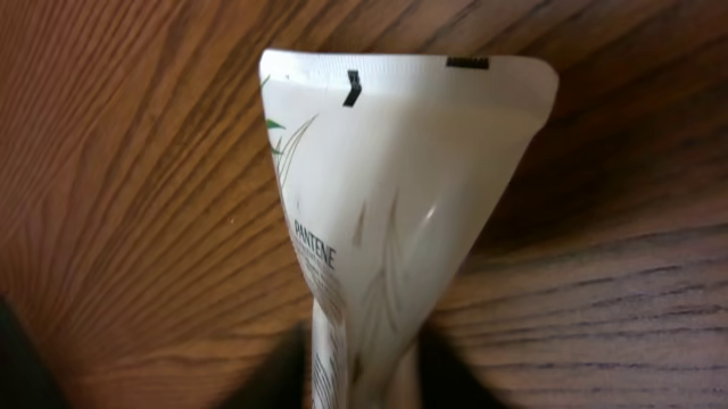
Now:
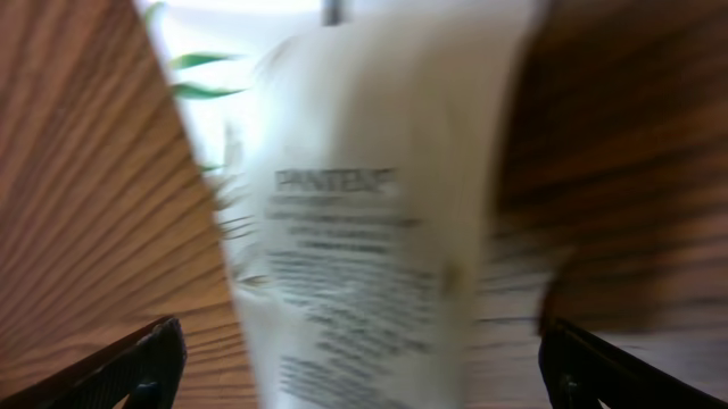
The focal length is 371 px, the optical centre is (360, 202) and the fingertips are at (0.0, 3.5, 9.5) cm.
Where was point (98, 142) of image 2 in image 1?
[205, 176]
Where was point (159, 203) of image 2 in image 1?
[257, 233]
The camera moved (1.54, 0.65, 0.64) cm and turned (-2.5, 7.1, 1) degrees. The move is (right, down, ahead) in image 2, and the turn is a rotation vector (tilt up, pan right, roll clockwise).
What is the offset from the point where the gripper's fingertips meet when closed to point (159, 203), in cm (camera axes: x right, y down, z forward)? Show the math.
Same point in image 1: (257, 233)
Lens distortion: small
Corrected for the turn = (257, 233) rotated by (2.5, -7.1, -1) degrees = (206, 220)
Parallax in x = 206 - 159 = 47 px
Pixels from centre = 206 - 360 = -154 px
Depth = (focal length * move right - pixels from centre * move ahead) / parallax = (371 * 1.54 - (-154) * 0.64) / 47 = (571.34 - (-98.56)) / 47 = 669.9 / 47 = 14.3 cm
Right of the camera = (x - centre x) * depth / focal length = (159 - 360) * 14.3 / 371 = -7.7 cm
Down from the camera = (y - centre y) * depth / focal length = (203 - 202) * 14.3 / 371 = 0.0 cm
Offset = (right, down, depth) - fingertips = (-7.7, 0.0, 14.3) - (0.0, 3.5, 9.5) = (-7.7, -3.5, 4.8) cm
Would closing now pinch that exact spot? no
